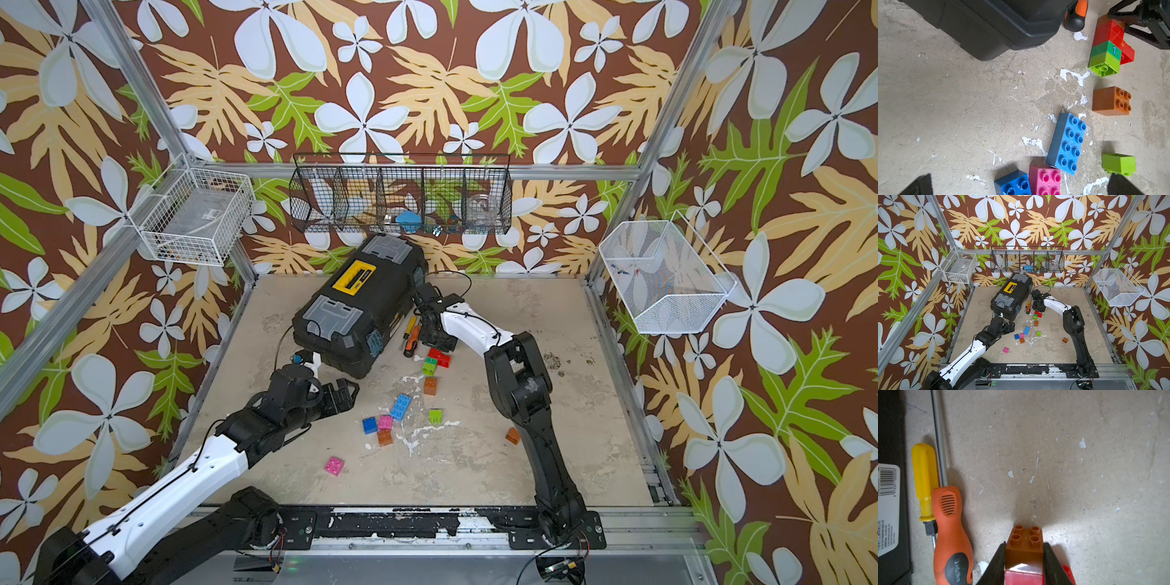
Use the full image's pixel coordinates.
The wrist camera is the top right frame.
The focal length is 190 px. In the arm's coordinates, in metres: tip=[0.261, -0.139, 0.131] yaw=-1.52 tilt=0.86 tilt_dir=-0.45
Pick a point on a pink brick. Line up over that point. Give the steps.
Pink brick: at (1045, 184)
Spot straight below the gripper: (966, 158)
Offset right in the picture ~ 0.084 m
Offset up in the picture ~ -0.027 m
Picture right, in the arm's axes = (cos(yaw), sin(yaw)) = (cos(-1.52), sin(-1.52)) = (0.051, -0.999)
Picture up, in the arm's axes = (-sin(yaw), cos(yaw)) = (0.999, 0.051)
Move = offset right * picture right + offset up * picture up = 0.084 * (0.051, -0.999) + (-0.027) * (0.999, 0.051) = (-0.023, -0.085) m
New position = tip + move = (0.261, -0.139) + (-0.023, -0.085) = (0.238, -0.224) m
Distance to move = sqrt((-0.023)**2 + (-0.085)**2) = 0.088 m
Already lined up (within 0.02 m)? 0.088 >= 0.02, so no
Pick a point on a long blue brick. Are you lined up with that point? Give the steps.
Long blue brick: at (1067, 142)
Spot straight below the gripper: (966, 158)
Offset right in the picture ~ 0.119 m
Offset up in the picture ~ 0.013 m
Picture right, in the arm's axes = (cos(yaw), sin(yaw)) = (cos(-1.52), sin(-1.52)) = (0.051, -0.999)
Picture up, in the arm's axes = (-sin(yaw), cos(yaw)) = (0.999, 0.051)
Move = offset right * picture right + offset up * picture up = 0.119 * (0.051, -0.999) + 0.013 * (0.999, 0.051) = (0.019, -0.118) m
New position = tip + move = (0.261, -0.139) + (0.019, -0.118) = (0.280, -0.257) m
Distance to move = sqrt(0.019**2 + (-0.118)**2) = 0.120 m
Lined up (within 0.02 m)? 0.120 >= 0.02, so no
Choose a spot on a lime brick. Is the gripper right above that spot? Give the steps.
Lime brick: at (1118, 163)
Spot straight below the gripper: (966, 158)
Offset right in the picture ~ 0.199 m
Offset up in the picture ~ -0.014 m
Picture right, in the arm's axes = (cos(yaw), sin(yaw)) = (cos(-1.52), sin(-1.52)) = (0.051, -0.999)
Picture up, in the arm's axes = (-sin(yaw), cos(yaw)) = (0.999, 0.051)
Move = offset right * picture right + offset up * picture up = 0.199 * (0.051, -0.999) + (-0.014) * (0.999, 0.051) = (-0.004, -0.200) m
New position = tip + move = (0.261, -0.139) + (-0.004, -0.200) = (0.257, -0.339) m
Distance to move = sqrt((-0.004)**2 + (-0.200)**2) = 0.200 m
Lined up (within 0.02 m)? 0.200 >= 0.02, so no
